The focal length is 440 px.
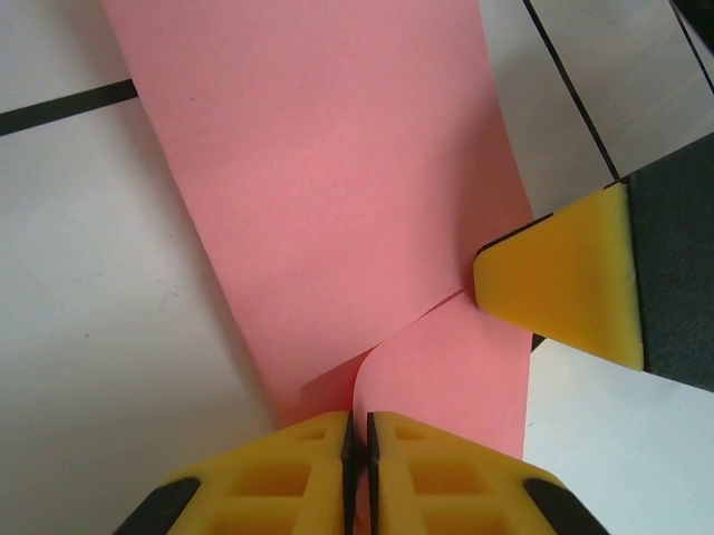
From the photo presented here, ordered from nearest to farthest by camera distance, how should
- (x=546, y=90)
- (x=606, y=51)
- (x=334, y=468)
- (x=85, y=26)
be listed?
(x=334, y=468), (x=85, y=26), (x=546, y=90), (x=606, y=51)

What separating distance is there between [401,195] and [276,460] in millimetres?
69

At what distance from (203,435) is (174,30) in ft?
0.28

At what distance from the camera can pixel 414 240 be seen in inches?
4.35

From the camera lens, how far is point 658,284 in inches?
3.08

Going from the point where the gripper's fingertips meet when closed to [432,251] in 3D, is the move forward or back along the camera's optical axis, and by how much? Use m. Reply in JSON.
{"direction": "forward", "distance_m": 0.019}

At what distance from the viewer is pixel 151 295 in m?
0.09

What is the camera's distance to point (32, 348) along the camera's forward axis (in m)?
0.07

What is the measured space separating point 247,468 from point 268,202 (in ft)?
0.17

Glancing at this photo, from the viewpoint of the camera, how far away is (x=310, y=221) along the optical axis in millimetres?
99

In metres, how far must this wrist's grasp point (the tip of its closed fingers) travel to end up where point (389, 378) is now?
0.01

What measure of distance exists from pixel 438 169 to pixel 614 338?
60 mm

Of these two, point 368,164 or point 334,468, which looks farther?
point 368,164

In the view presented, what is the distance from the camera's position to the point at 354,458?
0.09 metres

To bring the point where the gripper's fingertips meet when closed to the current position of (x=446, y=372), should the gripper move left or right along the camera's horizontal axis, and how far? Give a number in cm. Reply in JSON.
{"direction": "right", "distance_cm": 2.1}

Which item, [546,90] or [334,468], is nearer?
[334,468]

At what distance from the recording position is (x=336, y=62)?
0.11 metres

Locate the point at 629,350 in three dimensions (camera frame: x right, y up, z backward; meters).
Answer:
(0.051, -0.015, -0.080)

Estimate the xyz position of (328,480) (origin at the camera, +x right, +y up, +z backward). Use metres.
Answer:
(-0.004, -0.030, -0.063)

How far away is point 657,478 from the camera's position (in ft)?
0.46

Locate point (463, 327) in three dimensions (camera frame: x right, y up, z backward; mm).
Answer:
(27, -14, -111)

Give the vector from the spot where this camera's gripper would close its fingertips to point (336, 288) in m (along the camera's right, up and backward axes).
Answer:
(-0.006, 0.030, -0.005)

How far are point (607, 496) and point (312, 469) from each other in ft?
0.36

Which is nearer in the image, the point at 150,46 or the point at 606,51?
the point at 150,46

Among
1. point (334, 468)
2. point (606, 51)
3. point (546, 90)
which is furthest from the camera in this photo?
point (606, 51)

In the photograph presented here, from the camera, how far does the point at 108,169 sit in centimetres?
8.5

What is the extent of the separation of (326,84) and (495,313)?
0.228ft
